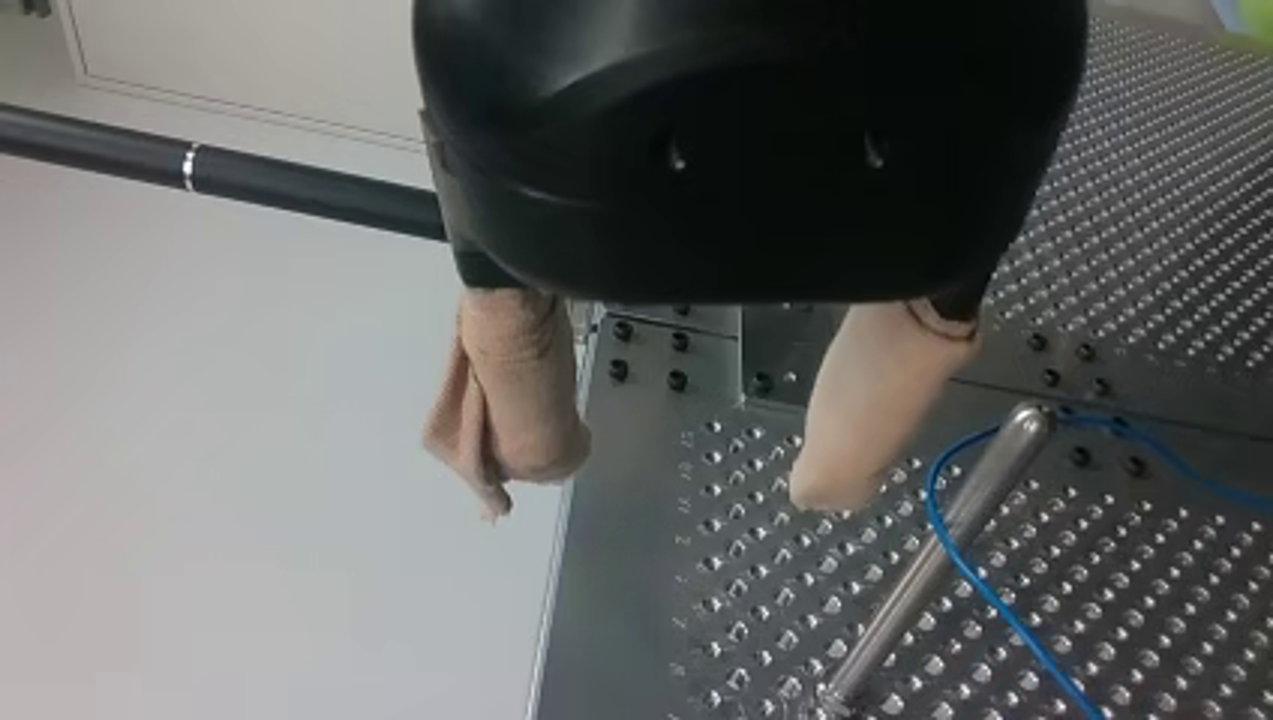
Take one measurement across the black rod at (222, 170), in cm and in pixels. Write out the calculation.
True size: about 2.9 cm
Edges: (217, 197), (226, 150)
Size in pixels = sqrt((226 - 217)^2 + (197 - 150)^2) = 48 px
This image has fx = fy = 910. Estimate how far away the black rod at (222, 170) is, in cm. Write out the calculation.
Depth = focal length * true size / size in pixels = 910 * 2.9 / 48 = 55.0 cm
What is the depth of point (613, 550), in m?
0.376
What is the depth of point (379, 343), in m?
1.503
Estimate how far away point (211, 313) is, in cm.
147.3
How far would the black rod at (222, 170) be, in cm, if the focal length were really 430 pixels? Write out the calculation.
Depth = focal length * true size / size in pixels = 430 * 2.9 / 48 = 26.0 cm
